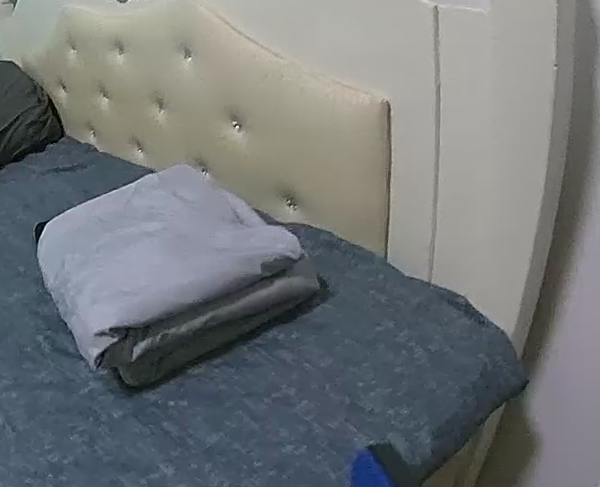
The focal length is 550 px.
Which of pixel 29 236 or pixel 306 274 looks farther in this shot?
pixel 29 236

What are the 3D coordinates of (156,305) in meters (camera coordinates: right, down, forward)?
(-0.138, 0.059, 0.516)

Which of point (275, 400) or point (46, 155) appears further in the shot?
point (46, 155)

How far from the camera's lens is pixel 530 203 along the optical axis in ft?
1.722

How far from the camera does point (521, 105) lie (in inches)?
19.31

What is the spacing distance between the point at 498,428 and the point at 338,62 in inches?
22.43

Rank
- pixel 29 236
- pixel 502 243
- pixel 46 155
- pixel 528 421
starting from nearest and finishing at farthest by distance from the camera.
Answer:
pixel 502 243, pixel 528 421, pixel 29 236, pixel 46 155

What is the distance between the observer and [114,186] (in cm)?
98.4

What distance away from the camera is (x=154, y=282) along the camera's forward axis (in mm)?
538

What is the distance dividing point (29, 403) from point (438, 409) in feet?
1.418

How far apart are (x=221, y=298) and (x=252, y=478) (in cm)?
18.7

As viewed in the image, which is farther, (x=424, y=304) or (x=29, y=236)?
(x=29, y=236)

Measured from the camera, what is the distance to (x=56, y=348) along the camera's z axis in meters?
0.613

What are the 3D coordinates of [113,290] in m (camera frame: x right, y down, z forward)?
(-0.189, 0.048, 0.536)

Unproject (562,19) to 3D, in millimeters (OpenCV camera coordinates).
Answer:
(251, -203, 435)

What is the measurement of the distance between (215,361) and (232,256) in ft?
0.372

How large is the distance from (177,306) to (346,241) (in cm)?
26.9

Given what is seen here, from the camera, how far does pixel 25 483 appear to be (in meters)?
0.439

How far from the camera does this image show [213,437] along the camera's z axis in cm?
48.7

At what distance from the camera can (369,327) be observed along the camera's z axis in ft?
1.958

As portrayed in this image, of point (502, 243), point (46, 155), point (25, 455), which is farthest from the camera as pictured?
point (46, 155)

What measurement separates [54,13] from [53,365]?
0.842m

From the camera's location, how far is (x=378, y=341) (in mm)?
579
